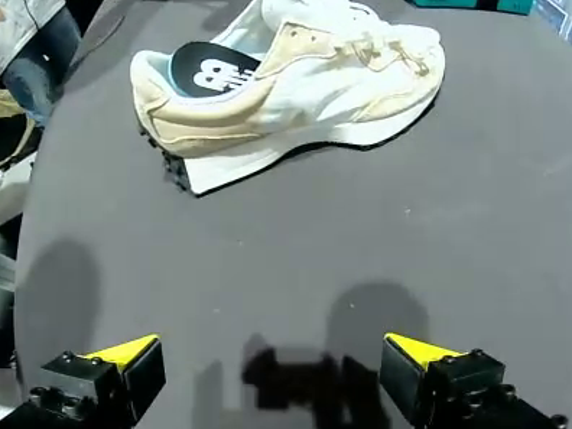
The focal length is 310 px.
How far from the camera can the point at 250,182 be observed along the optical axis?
0.856ft

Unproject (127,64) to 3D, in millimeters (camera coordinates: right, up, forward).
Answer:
(-240, 237, 388)

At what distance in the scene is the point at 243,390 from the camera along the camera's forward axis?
188mm

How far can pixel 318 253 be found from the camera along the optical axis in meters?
0.226

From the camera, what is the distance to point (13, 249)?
0.511 m

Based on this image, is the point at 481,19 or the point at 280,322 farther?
the point at 481,19

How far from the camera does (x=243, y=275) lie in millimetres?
226

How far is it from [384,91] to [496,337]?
0.211 metres

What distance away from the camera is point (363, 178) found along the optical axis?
25.0 cm

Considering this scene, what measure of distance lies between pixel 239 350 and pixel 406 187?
7.24 inches

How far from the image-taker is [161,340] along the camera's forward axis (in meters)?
0.209

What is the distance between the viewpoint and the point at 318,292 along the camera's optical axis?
214mm

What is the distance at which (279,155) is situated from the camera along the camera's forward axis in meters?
0.257

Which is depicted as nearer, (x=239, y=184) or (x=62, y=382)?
(x=62, y=382)

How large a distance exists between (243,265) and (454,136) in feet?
0.750

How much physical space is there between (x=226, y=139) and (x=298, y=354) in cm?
16.3

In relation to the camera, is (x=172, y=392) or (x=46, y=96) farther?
(x=46, y=96)

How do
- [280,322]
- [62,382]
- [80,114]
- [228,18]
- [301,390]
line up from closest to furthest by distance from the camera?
[62,382] < [301,390] < [280,322] < [80,114] < [228,18]

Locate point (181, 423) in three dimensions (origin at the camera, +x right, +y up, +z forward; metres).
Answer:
(-0.076, -0.155, 0.178)

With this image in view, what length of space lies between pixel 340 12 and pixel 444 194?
165 mm

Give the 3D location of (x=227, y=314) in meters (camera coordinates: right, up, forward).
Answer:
(-0.043, -0.073, 0.214)

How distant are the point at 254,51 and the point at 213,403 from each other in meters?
0.280

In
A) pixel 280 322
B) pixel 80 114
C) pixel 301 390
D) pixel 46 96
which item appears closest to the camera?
pixel 301 390
